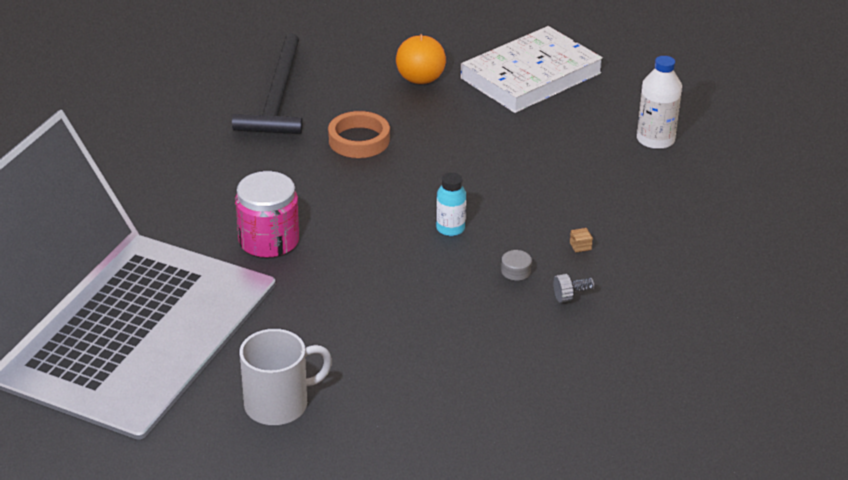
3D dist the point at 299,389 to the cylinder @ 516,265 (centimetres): 40
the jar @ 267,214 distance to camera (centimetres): 225
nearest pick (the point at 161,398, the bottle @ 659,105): point at 161,398
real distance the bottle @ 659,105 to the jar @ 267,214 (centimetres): 66
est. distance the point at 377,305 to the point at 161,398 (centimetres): 34
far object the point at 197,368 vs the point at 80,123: point at 80,123
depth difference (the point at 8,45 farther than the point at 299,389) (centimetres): 75
